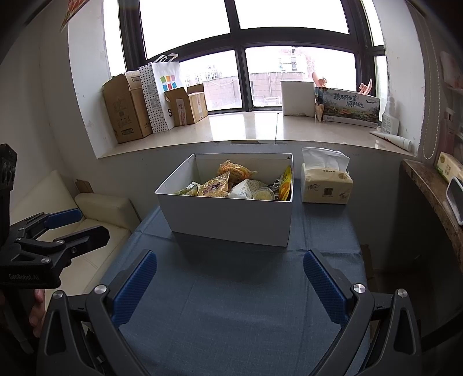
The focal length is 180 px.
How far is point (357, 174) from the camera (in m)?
0.473
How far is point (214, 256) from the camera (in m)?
0.361
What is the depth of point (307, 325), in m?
0.214
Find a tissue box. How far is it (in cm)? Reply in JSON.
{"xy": [322, 186], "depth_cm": 40.3}
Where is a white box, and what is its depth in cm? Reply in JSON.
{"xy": [237, 219], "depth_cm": 34.1}
